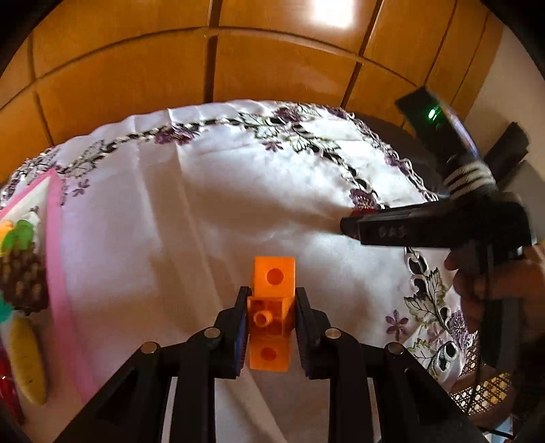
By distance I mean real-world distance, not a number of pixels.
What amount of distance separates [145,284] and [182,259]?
0.04 meters

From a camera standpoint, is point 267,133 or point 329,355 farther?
point 267,133

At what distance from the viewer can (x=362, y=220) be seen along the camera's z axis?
139 millimetres

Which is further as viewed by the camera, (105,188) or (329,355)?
(105,188)

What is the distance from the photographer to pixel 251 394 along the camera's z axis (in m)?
0.11

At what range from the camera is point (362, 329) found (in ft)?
0.50

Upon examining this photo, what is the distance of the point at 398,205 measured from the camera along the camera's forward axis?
0.26m

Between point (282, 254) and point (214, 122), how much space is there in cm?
24.5

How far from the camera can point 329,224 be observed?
0.699 ft

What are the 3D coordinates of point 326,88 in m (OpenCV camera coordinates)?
(0.149, -0.401, 0.442)

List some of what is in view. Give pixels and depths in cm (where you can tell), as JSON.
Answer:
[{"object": "pineapple", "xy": [22, 276]}, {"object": "pink-rimmed tray", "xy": [58, 273]}, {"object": "yellow corn cob", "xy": [26, 361]}, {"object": "white embroidered cloth", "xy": [204, 222], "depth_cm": 18.4}, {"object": "orange toy block", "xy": [271, 308], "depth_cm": 10.6}]

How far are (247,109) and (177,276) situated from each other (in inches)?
12.78

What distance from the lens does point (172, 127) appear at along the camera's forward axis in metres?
0.26

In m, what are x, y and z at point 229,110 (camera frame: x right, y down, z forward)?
(-0.075, -0.229, 0.321)

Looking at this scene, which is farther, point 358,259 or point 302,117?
point 302,117

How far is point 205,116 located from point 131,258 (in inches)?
10.56

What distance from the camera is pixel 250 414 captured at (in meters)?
0.10

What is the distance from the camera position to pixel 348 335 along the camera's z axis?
73mm
